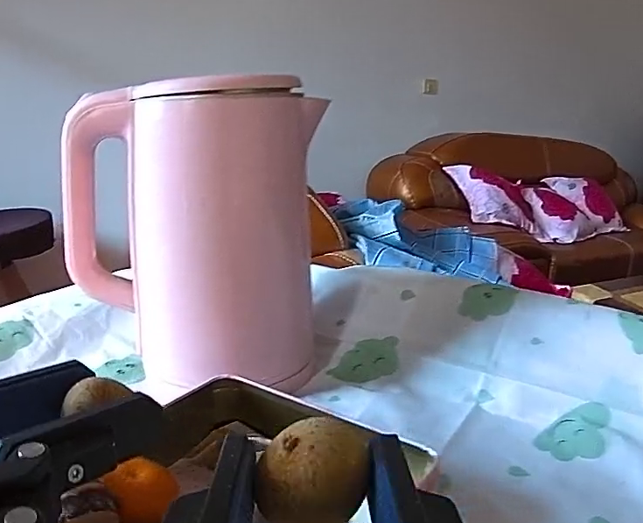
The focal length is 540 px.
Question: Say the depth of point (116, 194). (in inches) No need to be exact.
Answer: 91

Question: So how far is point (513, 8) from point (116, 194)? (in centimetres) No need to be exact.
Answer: 261

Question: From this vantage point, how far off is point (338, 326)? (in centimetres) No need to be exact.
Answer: 46

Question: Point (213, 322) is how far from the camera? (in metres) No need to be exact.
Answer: 0.36

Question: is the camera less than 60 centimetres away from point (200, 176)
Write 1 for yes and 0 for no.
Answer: 1

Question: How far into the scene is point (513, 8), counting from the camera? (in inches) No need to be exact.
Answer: 118

